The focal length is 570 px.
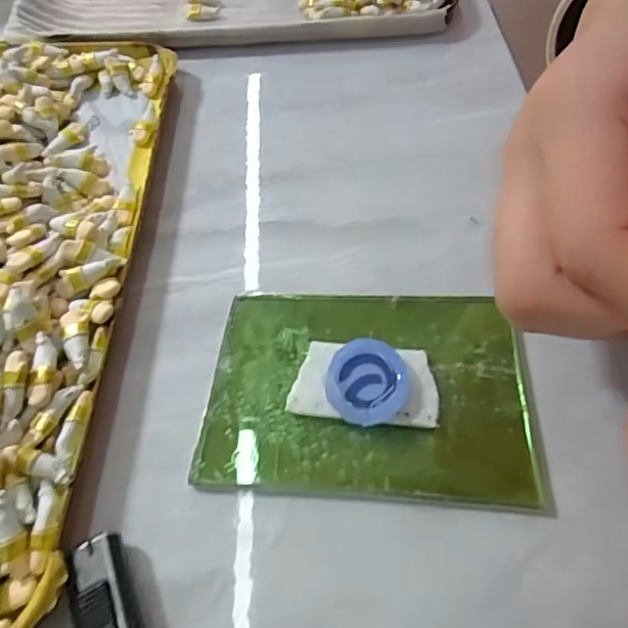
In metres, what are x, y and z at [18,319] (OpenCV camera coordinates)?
(-0.093, -0.001, 0.190)

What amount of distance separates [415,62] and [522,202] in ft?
0.58

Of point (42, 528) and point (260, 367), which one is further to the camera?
point (260, 367)

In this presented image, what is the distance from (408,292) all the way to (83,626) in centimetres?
13.5

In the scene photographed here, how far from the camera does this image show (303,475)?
18.8 centimetres

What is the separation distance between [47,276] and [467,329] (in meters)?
0.15

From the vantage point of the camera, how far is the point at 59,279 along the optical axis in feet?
0.69

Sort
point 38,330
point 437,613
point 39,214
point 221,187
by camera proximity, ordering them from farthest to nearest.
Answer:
point 221,187
point 39,214
point 38,330
point 437,613

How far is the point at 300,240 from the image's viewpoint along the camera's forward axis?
0.23m

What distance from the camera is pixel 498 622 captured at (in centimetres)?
17.2

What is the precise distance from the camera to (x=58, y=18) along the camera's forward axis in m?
0.29

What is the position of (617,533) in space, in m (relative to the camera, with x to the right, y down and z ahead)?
(0.088, 0.060, 0.176)

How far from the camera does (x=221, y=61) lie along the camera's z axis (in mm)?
281

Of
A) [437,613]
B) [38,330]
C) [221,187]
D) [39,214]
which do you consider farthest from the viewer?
[221,187]

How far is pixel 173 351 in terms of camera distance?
0.21 metres

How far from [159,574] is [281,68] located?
0.22 meters

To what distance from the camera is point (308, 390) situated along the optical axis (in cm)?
19.5

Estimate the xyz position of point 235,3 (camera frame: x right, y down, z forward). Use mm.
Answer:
(-45, -178, 299)

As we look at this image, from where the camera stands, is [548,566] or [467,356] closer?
[548,566]

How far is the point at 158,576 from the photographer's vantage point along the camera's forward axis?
18.2 centimetres

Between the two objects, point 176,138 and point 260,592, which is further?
point 176,138

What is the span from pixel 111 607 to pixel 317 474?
0.06 metres

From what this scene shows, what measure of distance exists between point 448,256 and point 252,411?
93 millimetres
